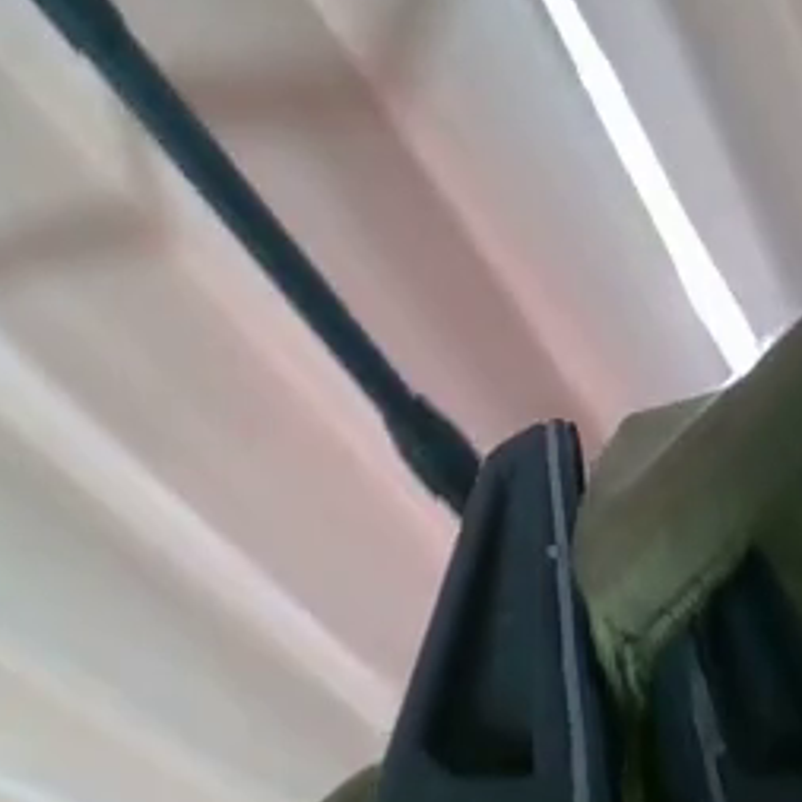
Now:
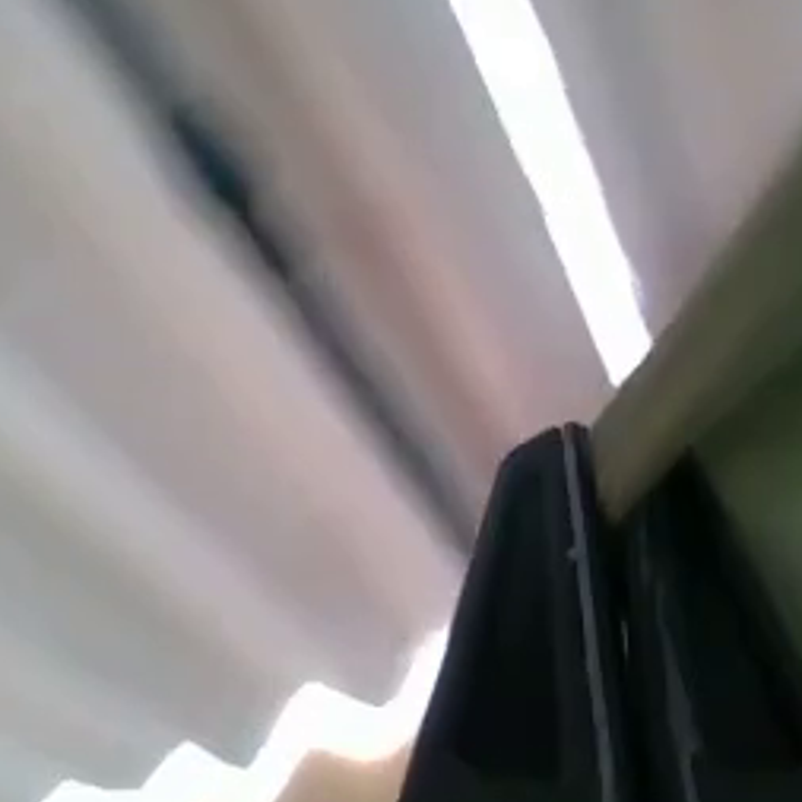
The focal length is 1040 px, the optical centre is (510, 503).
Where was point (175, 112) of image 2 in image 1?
[402, 417]
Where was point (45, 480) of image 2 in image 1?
[291, 664]
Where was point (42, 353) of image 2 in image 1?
[292, 564]
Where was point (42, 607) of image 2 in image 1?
[284, 769]
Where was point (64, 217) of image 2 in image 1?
[315, 453]
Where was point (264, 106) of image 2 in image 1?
[486, 352]
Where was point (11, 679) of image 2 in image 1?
out of view
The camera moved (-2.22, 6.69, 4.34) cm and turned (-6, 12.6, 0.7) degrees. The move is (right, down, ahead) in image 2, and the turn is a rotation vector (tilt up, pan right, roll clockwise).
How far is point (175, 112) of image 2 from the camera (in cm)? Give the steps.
Match in image 1: (402, 417)
Lens distortion: small
Corrected for the turn = (402, 417) rotated by (6, -12.6, -0.7) degrees = (156, 301)
Shift in y = 301 - 112 = 189 px
Pixels from centre = 301 - 503 = -202 px
Depth = (focal length · move down - pixels from centre · move ahead) / shift = (1040 · 6.69 - (-202) · 4.34) / 189 = (6957.6 - (-876.68)) / 189 = 7834.28 / 189 = 41.5 cm
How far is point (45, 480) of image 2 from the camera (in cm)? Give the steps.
Match in image 1: (291, 664)
Lens distortion: small
Corrected for the turn = (291, 664) rotated by (6, -12.6, -0.7) degrees = (42, 566)
Shift in y = 566 - 480 = 86 px
Pixels from centre = 566 - 503 = 63 px
Depth = (focal length · move down - pixels from centre · move ahead) / shift = (1040 · 6.69 - 63 · 4.34) / 86 = (6957.6 - 273.42) / 86 = 6684.18 / 86 = 77.7 cm
